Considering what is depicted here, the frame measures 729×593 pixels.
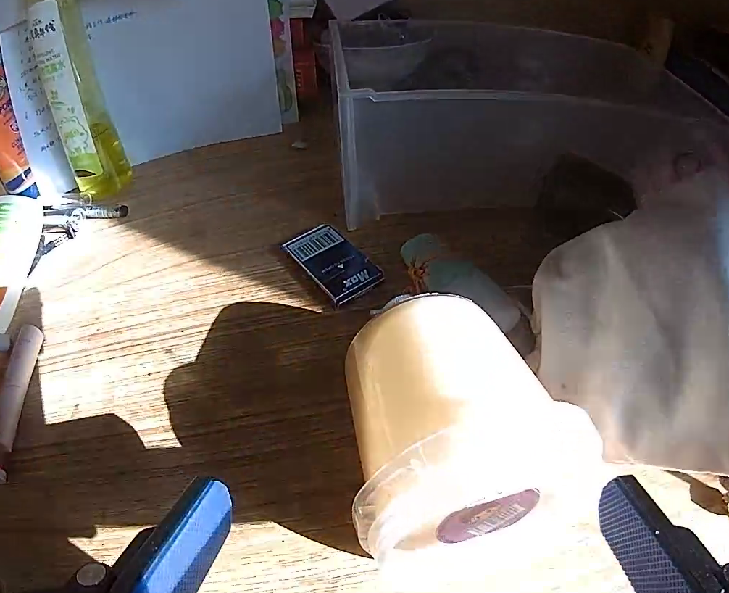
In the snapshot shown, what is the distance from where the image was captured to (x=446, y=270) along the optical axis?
0.606 ft

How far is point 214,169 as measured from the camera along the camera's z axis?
29.1 cm

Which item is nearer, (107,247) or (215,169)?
(107,247)

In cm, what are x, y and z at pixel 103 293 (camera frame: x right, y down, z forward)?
(-14.5, -0.6, 21.7)

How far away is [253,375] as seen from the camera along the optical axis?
0.582 ft

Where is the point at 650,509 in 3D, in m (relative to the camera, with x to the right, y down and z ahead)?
(0.061, 0.044, 0.072)

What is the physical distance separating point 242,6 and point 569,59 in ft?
0.848

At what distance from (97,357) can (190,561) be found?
0.147 m

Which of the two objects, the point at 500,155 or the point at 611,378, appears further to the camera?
the point at 500,155

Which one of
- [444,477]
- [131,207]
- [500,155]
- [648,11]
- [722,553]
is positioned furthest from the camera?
[648,11]

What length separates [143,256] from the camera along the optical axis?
0.768 ft

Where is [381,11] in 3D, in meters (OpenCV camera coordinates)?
(0.007, -0.242, 0.321)

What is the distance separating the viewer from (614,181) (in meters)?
0.193

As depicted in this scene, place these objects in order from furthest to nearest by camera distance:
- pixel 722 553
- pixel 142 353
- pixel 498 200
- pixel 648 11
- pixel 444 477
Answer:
pixel 648 11, pixel 498 200, pixel 142 353, pixel 722 553, pixel 444 477

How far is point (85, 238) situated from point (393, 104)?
0.699 ft

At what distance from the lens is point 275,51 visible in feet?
0.945

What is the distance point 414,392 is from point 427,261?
0.098 meters

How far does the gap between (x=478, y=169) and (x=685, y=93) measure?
0.196 m

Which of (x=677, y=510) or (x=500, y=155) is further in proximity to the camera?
(x=500, y=155)

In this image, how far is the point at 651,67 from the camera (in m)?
0.272

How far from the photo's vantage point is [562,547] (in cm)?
12.2

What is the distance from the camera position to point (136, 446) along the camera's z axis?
15.7 cm

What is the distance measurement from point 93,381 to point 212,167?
6.75 inches
